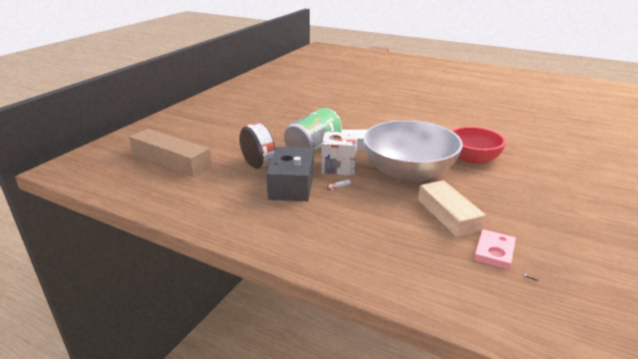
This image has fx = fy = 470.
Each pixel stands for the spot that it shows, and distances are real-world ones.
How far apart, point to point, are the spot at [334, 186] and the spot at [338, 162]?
6.2 centimetres
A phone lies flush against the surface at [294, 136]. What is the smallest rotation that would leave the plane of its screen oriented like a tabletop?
90°
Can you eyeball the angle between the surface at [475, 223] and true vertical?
1°
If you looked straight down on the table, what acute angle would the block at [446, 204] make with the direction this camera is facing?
21°
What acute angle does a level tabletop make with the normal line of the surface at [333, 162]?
0°
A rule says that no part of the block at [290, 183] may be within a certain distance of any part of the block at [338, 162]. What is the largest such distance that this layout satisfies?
1.5 centimetres
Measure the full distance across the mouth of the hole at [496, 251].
2.4 centimetres
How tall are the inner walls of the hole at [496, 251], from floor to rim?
0.8 centimetres
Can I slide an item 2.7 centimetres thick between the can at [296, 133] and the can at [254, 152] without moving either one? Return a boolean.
True
